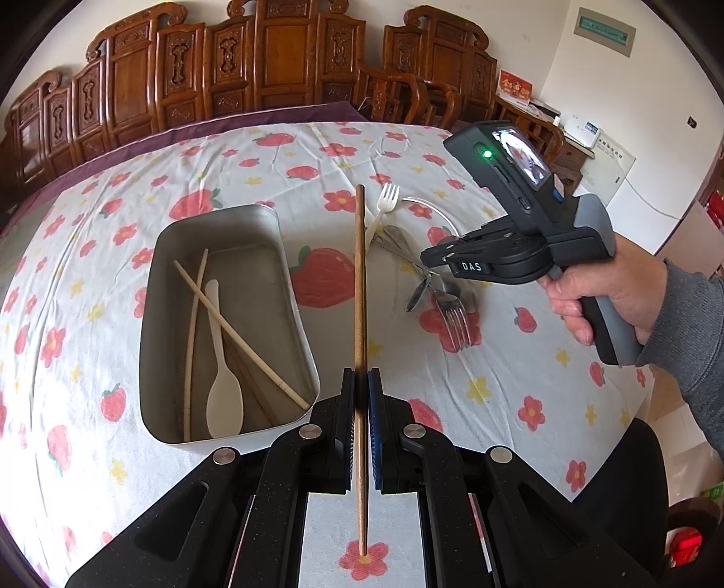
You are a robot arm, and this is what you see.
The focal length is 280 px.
Q1. Roughly how far is the spot at pixel [383, 78] from the cream spoon near [224, 385] in the actual scene? Use a full sentence.
A1. Between the spot at pixel [383, 78] and the cream spoon near [224, 385], the distance is 1.056 m.

Q2. Tell me if the metal fork near [455, 317] is farther away than the cream spoon near [224, 385]. Answer yes or no.
A2. yes

Q3. depth of the spot at pixel [328, 402]
Use a full sentence.
A3. Measured from the camera, the spot at pixel [328, 402] is 0.100 m away.

Q4. What's the length of the vector from the metal fork near [455, 317] to the spot at pixel [464, 262]? Use a full sentence.
A4. Going straight from the metal fork near [455, 317] to the spot at pixel [464, 262] covers 0.093 m.

Q5. Please tell me whether the spot at pixel [547, 406] or the spot at pixel [313, 488] is farther from the camera. Use a full sentence.
A5. Between the spot at pixel [547, 406] and the spot at pixel [313, 488], the one lying at greater depth is the spot at pixel [547, 406].

Q6. What distance is the spot at pixel [383, 78] from the camera at? Use a full sentence.
A6. The image puts the spot at pixel [383, 78] at a depth of 0.741 m.

Q7. depth from camera for the spot at pixel [538, 161]
Use a full sentence.
A7. The camera is separated from the spot at pixel [538, 161] by 0.146 m.

Q8. How far from the spot at pixel [547, 406] is the spot at pixel [348, 196]? Use a full sentence.
A8. The vector from the spot at pixel [348, 196] to the spot at pixel [547, 406] has a length of 0.357 m.

